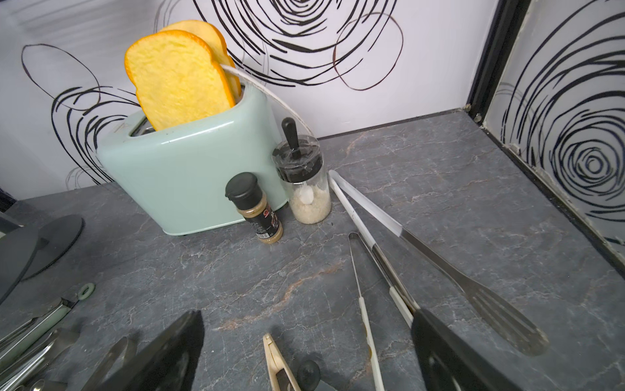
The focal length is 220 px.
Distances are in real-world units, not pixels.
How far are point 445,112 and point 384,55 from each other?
0.181m

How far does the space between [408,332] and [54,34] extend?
67.8cm

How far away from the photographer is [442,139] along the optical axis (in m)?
0.398

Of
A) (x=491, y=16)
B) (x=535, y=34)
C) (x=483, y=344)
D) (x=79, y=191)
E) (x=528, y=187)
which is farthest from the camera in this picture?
(x=79, y=191)

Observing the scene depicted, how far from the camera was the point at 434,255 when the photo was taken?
0.825 ft

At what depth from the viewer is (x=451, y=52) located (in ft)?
1.322

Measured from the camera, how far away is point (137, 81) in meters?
0.248

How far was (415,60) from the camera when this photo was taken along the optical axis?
41.0cm

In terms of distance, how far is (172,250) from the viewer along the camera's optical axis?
0.358 m

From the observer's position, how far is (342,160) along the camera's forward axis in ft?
1.366

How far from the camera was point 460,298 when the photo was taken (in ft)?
0.792

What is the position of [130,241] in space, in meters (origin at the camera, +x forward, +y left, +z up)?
(0.391, 0.328, -0.077)

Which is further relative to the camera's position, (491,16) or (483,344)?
(491,16)

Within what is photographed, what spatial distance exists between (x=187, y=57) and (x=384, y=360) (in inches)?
14.19

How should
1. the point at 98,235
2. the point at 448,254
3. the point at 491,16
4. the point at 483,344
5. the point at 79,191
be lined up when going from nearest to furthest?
1. the point at 483,344
2. the point at 448,254
3. the point at 491,16
4. the point at 98,235
5. the point at 79,191

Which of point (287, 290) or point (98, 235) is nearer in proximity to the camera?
point (287, 290)

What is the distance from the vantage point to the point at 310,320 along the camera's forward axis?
254mm

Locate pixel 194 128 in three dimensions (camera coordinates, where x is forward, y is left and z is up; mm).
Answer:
(249, 135, 72)

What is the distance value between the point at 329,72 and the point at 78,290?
0.548m

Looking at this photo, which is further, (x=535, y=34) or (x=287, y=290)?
(x=535, y=34)

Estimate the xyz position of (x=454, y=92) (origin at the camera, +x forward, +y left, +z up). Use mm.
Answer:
(453, -285, 193)

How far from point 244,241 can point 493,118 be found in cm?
51.8

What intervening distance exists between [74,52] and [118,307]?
0.423 meters
